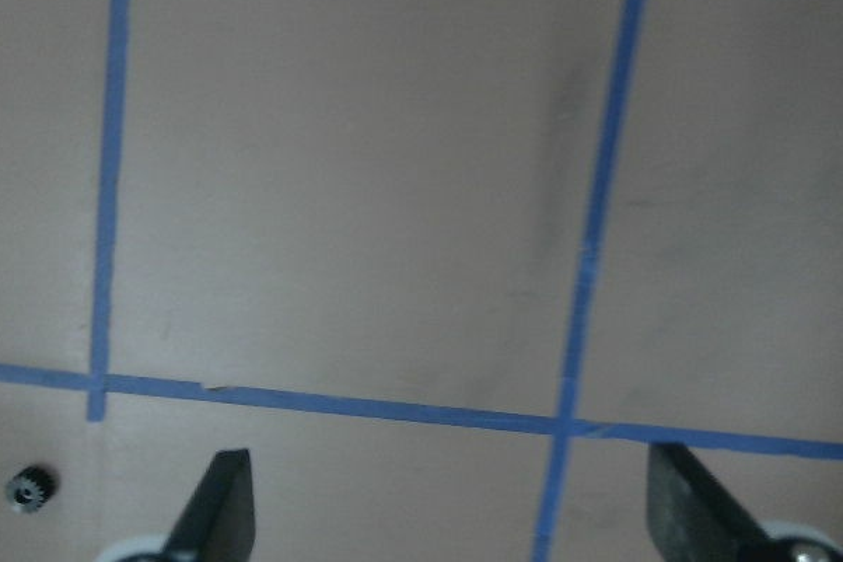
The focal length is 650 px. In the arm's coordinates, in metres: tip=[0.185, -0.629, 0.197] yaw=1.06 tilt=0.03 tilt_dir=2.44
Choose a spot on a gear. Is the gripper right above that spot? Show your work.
Gear: at (28, 491)
Going straight down, the gripper lands at: (418, 301)
Gap right in the picture: about -0.226 m
Gap up in the picture: about -0.107 m
Picture right, in the arm's axes = (cos(yaw), sin(yaw)) = (cos(1.06), sin(1.06)) = (0.489, 0.872)
Picture up, in the arm's axes = (-sin(yaw), cos(yaw)) = (-0.872, 0.489)
Move = gap right * picture right + gap up * picture up = -0.226 * (0.489, 0.872) + (-0.107) * (-0.872, 0.489) = (-0.017, -0.249) m
Target = tip + move = (0.185, -0.629) + (-0.017, -0.249) = (0.168, -0.878) m
Distance to move = sqrt((-0.017)^2 + (-0.249)^2) = 0.250 m
Lined up (within 0.02 m)? 0.250 >= 0.02, so no
